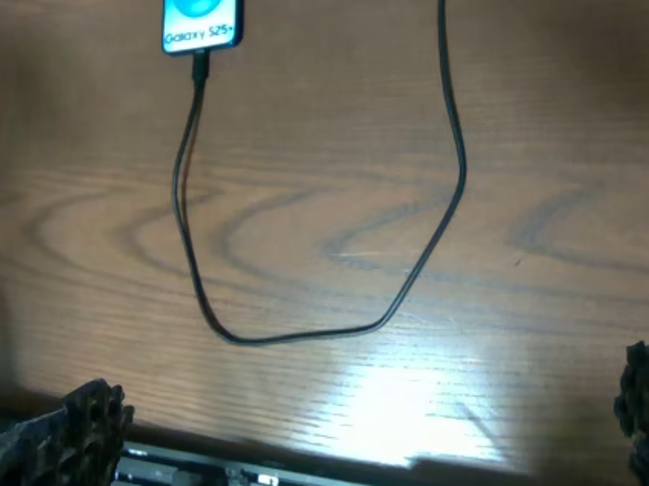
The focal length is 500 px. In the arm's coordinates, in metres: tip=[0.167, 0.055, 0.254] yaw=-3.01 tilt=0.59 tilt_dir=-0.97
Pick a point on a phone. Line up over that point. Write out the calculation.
Phone: pixel (206, 2)
Spot straight below the gripper: (462, 309)
Offset right in the picture ≈ -0.203 m
Offset up in the picture ≈ 0.247 m
Picture right, in the arm's axes = (cos(yaw), sin(yaw)) = (cos(-3.01), sin(-3.01)) = (-0.991, -0.131)
Picture up, in the arm's axes = (-sin(yaw), cos(yaw)) = (0.131, -0.991)
Move = offset right · picture right + offset up · picture up = -0.203 · (-0.991, -0.131) + 0.247 · (0.131, -0.991) = (0.234, -0.218) m
Target = tip + move = (0.167, 0.055) + (0.234, -0.218) = (0.401, -0.163) m
Distance to move = √(0.234² + (-0.218)²) = 0.320 m
Lined up before moving (within 0.02 m)? 0.320 ≥ 0.02, so no
